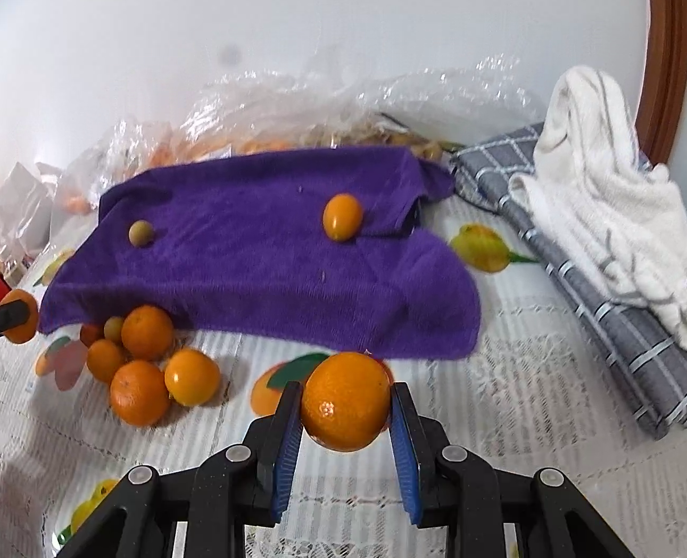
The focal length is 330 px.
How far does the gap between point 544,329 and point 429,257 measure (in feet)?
0.315

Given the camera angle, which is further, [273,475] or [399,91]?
[399,91]

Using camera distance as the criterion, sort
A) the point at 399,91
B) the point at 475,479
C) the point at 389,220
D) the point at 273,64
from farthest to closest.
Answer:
1. the point at 273,64
2. the point at 399,91
3. the point at 389,220
4. the point at 475,479

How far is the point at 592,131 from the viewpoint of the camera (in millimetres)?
190

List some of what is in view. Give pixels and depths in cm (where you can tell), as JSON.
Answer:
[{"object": "grey checked cloth", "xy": [634, 345]}, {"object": "purple towel", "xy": [259, 266], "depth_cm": 25.2}, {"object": "orange mandarin", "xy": [346, 401], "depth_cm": 9.6}]

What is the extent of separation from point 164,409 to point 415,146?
354 mm

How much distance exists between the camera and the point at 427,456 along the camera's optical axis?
70 millimetres

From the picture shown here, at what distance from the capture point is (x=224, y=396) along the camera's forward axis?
179 millimetres

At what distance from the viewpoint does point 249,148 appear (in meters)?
0.369

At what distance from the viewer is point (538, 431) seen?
14.3 cm

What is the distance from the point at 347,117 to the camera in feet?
1.122

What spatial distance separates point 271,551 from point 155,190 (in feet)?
1.268

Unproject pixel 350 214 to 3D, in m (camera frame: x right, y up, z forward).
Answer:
(0.006, 0.051, 0.252)

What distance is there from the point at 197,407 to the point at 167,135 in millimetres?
394

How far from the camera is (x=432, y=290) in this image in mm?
175

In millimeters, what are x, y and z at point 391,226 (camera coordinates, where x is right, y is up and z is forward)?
(37, 40, 246)

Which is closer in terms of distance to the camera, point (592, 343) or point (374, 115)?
point (592, 343)

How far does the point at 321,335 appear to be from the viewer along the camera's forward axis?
0.636 ft
